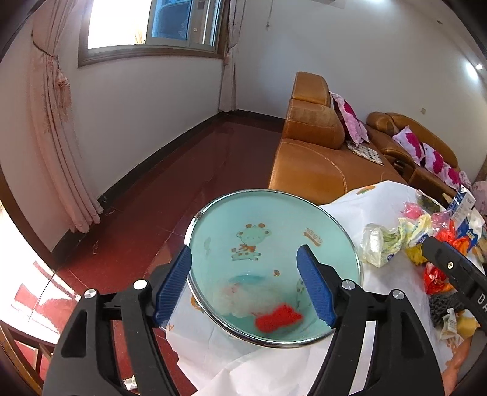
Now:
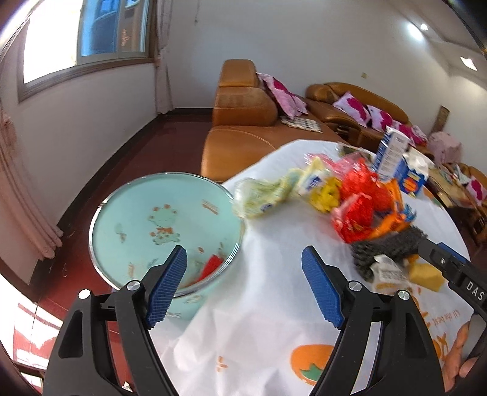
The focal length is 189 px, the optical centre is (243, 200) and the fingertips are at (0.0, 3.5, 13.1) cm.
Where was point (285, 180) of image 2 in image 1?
[403, 232]
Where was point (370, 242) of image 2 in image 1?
[444, 296]
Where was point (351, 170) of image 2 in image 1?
[443, 229]
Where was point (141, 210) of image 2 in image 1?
[233, 225]
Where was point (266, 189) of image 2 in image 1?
[387, 237]
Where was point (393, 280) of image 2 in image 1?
[452, 329]
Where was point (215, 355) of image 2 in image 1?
[297, 387]
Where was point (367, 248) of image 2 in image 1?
[443, 301]
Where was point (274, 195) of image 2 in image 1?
[396, 246]
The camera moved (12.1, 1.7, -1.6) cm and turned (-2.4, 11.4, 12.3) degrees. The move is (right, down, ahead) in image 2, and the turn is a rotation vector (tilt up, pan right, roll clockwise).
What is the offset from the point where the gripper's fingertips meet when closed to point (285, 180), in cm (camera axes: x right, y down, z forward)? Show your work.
In image 1: (403, 232)
Lens distortion: too large to triangulate
Depth ≈ 23.6 cm
Right of the camera = (x - centre x) · depth / focal length = (285 - 243) · 23.6 / 189 = 5.2 cm
Down from the camera = (y - centre y) · depth / focal length = (180 - 200) · 23.6 / 189 = -2.5 cm
Offset = (right, down, depth) - fingertips = (5.2, -2.5, 23.6) - (0.0, 3.5, 13.1) = (5.2, -6.0, 10.5) cm
Between the fingers? no
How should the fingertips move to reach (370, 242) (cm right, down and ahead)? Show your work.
In image 1: (444, 296)
Lens distortion: too large to triangulate
Depth ≈ 18.8 cm
Right of the camera ≈ 15.4 cm
Down from the camera ≈ 5.2 cm
Offset = (right, down, depth) - fingertips = (15.4, 5.2, 18.8) - (0.0, 3.5, 13.1) = (15.4, 1.7, 5.7) cm
Between the fingers? no
